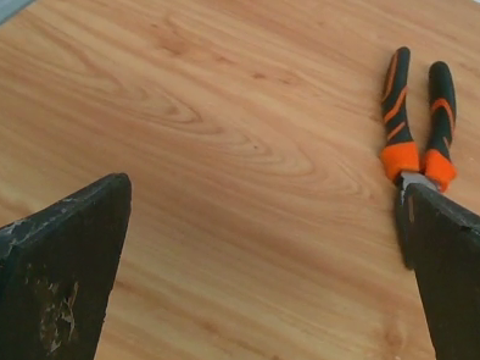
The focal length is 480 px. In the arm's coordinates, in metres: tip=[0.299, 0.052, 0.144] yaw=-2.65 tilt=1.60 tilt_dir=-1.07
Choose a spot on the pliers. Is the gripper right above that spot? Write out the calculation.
Pliers: at (434, 170)
Where the gripper would land: (207, 332)
Error right in the picture ≈ 0.142 m
Error up in the picture ≈ 0.118 m
Picture right, in the arm's axes = (cos(yaw), sin(yaw)) = (cos(-2.65), sin(-2.65)) = (-0.882, -0.472)
Picture up, in the arm's axes = (-sin(yaw), cos(yaw)) = (0.472, -0.882)
Move = error right * picture right + error up * picture up = 0.142 * (-0.882, -0.472) + 0.118 * (0.472, -0.882) = (-0.070, -0.171) m
Target = tip + move = (0.299, 0.052) + (-0.070, -0.171) = (0.229, -0.119) m
Distance to move = sqrt((-0.070)^2 + (-0.171)^2) = 0.185 m
Lined up (within 0.02 m)? 0.185 >= 0.02, so no
